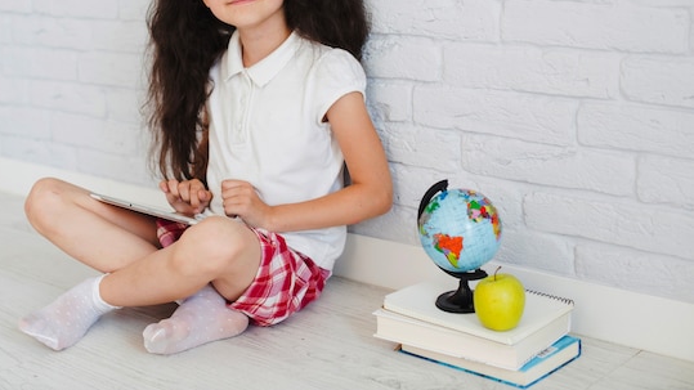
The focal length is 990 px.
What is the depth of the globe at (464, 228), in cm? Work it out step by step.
Edge pixels: (459, 188), (459, 273)
True size: about 12.4 cm
Size in the image = 273 - 188 = 85 px
Depth = focal length * true size / size in the image = 990 * 12.4 / 85 = 144.4 cm
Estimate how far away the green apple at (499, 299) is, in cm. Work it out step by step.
Edge pixels: (500, 267), (500, 332)
True size: about 8.9 cm
Size in the image = 332 - 267 = 65 px
Depth = focal length * true size / size in the image = 990 * 8.9 / 65 = 135.6 cm
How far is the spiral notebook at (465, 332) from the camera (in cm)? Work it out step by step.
Edge pixels: (374, 312), (568, 332)
True size: about 28.3 cm
Size in the image = sqrt((568 - 374)^2 + (332 - 312)^2) = 195 px
Depth = focal length * true size / size in the image = 990 * 28.3 / 195 = 143.7 cm
